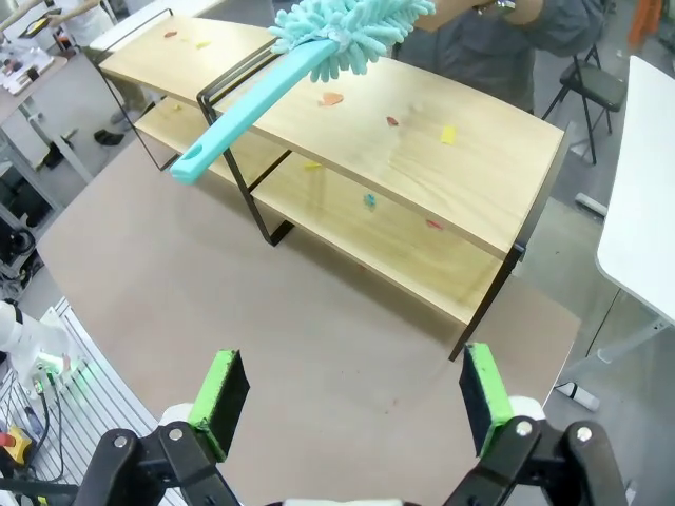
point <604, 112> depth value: 6.6 feet
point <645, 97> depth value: 3.0 feet
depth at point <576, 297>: 4.9 feet
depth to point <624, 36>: 7.9 feet
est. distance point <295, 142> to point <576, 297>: 5.3 feet
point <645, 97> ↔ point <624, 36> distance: 9.1 feet
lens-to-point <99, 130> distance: 7.9 feet
